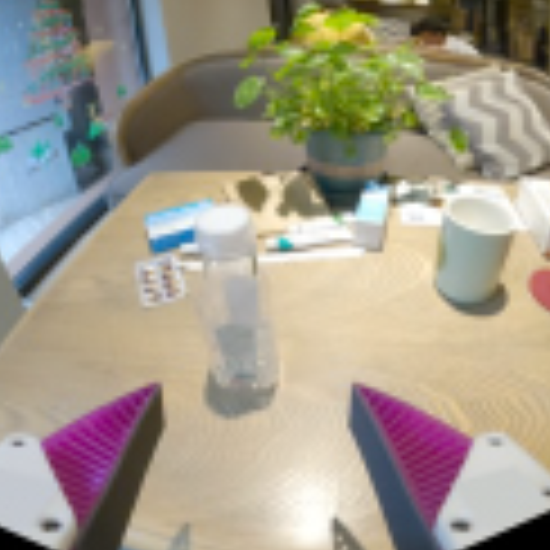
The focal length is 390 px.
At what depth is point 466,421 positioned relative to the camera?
11.50 inches

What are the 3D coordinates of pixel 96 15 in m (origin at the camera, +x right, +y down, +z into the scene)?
(-0.709, -1.025, 1.203)

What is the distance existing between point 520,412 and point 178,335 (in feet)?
1.137

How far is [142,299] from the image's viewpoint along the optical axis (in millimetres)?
448

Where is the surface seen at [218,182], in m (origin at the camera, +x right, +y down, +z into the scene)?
(-0.101, -0.166, 0.695)

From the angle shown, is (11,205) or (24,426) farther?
(11,205)

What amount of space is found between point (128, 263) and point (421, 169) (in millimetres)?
987

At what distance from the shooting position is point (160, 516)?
0.808 feet

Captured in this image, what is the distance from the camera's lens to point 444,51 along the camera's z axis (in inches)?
52.62

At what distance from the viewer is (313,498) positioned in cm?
25.7

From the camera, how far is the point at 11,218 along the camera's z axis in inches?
40.29

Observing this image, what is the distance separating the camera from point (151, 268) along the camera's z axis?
0.497 metres

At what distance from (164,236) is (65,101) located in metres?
1.056

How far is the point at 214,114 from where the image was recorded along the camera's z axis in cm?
154.2

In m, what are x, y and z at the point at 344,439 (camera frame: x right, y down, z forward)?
(0.057, 0.133, 0.296)

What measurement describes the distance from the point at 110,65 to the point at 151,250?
1.298 meters

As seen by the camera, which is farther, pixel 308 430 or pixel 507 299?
pixel 507 299

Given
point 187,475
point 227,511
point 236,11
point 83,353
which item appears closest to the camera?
point 227,511

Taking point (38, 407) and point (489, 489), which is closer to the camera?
point (489, 489)

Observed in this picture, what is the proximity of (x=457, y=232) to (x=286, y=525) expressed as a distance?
12.06 inches

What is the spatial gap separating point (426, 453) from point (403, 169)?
46.99 inches

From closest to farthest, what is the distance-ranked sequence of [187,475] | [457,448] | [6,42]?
[457,448]
[187,475]
[6,42]

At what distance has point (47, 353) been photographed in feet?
1.246
